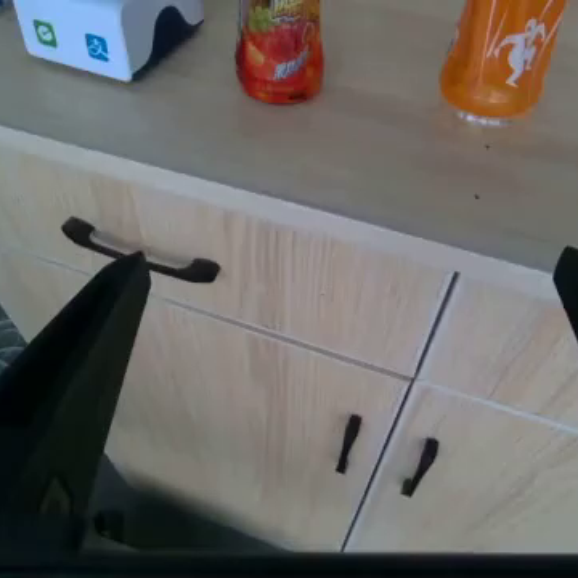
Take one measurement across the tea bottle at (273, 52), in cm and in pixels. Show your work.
Actual size ≈ 5.8 cm
Edges: (236, 52), (323, 52)
Apparent size = 323 − 236 = 87 px
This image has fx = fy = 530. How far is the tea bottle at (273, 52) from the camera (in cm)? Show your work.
Distance from the camera = focal length × actual size / apparent size = 530 × 5.8 / 87 = 35.3 cm
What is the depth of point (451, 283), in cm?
32.8
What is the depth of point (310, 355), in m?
0.467
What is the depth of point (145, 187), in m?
0.344
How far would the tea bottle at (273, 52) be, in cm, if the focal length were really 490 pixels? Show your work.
Distance from the camera = focal length × actual size / apparent size = 490 × 5.8 / 87 = 32.7 cm
